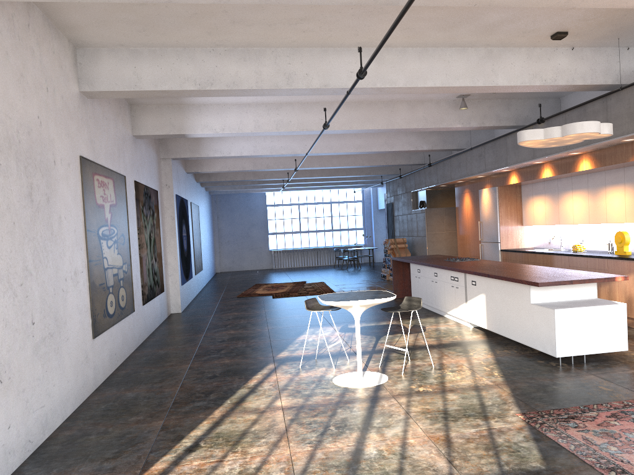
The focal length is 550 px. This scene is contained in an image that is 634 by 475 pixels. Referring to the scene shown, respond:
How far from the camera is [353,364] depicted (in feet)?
22.4

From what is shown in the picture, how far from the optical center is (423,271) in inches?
427

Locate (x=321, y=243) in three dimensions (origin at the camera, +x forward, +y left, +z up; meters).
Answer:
(26.08, 0.89, 0.26)

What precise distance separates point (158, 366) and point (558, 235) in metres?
7.89

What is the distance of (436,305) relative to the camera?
10223 millimetres

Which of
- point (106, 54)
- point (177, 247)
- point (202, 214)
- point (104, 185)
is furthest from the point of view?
point (202, 214)

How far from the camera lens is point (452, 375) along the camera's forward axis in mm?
6120

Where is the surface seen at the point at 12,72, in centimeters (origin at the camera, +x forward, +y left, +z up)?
(455, 273, 147)

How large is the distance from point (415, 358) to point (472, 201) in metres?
7.40

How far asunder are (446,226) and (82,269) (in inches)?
448

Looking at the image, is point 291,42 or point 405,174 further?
point 405,174

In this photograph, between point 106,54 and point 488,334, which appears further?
point 488,334

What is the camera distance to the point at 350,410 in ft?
16.8

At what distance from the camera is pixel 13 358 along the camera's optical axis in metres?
4.26

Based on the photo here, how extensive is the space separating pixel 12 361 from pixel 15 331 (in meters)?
0.24

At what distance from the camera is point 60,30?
229 inches

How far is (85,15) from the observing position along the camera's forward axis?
5.47m

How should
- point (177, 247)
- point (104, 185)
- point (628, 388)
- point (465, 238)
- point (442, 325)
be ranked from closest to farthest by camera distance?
point (628, 388)
point (104, 185)
point (442, 325)
point (177, 247)
point (465, 238)

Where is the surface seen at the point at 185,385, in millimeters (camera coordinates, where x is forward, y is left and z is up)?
(6289, 1775, -1563)

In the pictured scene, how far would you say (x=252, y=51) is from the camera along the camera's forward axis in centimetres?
670

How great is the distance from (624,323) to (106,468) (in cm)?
556

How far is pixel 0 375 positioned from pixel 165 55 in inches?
162

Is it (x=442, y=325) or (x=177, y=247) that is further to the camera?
(x=177, y=247)
